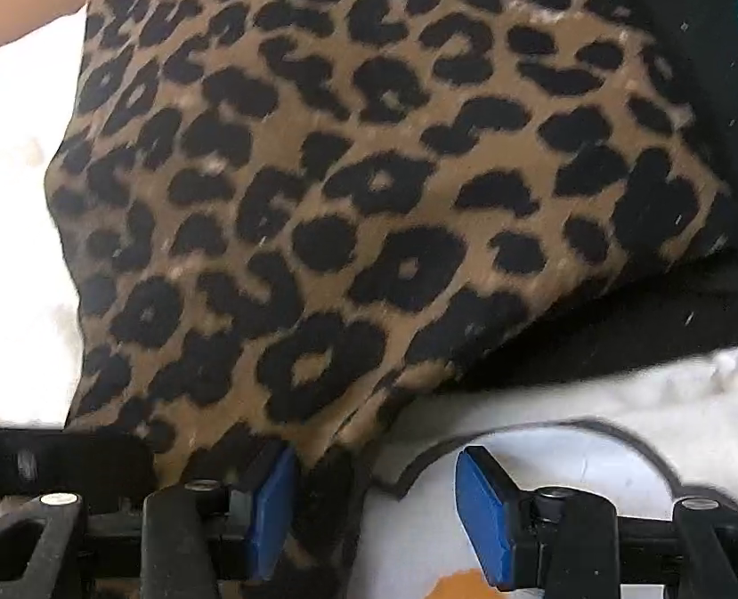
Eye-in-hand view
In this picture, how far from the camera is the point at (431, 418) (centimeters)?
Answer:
About 17 centimeters from the camera.
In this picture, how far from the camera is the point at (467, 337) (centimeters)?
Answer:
About 15 centimeters from the camera.
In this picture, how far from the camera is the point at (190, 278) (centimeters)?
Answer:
About 17 centimeters from the camera.
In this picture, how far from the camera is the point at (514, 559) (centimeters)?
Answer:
About 9 centimeters from the camera.
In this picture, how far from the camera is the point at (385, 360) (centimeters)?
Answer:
About 15 centimeters from the camera.
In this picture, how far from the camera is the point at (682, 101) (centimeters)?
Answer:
About 17 centimeters from the camera.
